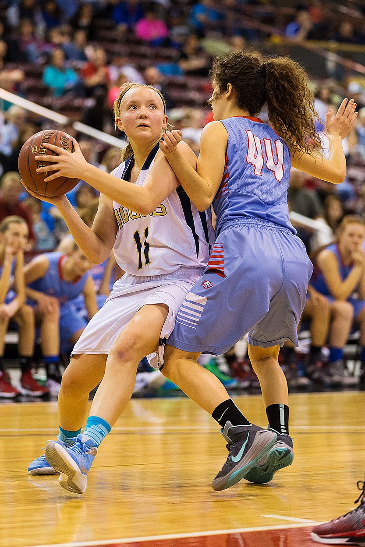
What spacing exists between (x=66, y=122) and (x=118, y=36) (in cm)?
1009

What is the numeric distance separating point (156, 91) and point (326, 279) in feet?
26.6

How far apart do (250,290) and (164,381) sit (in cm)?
736

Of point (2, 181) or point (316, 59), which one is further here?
point (316, 59)

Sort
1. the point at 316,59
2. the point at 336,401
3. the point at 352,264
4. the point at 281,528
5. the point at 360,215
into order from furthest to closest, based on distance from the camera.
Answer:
the point at 316,59, the point at 360,215, the point at 352,264, the point at 336,401, the point at 281,528

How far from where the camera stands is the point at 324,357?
569 inches

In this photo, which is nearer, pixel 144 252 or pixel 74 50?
pixel 144 252

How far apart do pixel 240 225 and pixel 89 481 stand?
1.18m

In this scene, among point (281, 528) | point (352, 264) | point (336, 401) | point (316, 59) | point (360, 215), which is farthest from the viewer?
point (316, 59)

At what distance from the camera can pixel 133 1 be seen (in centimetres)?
2969

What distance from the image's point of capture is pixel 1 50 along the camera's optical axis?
21.4 meters

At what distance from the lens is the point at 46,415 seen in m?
9.82

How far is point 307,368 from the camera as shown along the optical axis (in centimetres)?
1436

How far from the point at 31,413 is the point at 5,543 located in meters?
5.80

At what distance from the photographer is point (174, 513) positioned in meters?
5.04

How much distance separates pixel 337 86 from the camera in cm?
2962

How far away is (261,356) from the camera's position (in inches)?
255

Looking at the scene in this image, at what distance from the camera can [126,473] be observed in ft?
21.5

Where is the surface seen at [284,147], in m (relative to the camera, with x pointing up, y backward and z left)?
(0.49, -6.27, -0.39)

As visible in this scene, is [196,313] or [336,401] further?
[336,401]

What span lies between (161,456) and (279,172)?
176cm

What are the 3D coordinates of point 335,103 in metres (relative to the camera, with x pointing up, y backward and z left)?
(2.92, -27.73, -2.63)

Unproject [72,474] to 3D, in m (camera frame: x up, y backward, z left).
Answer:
(-0.66, -5.28, 0.36)
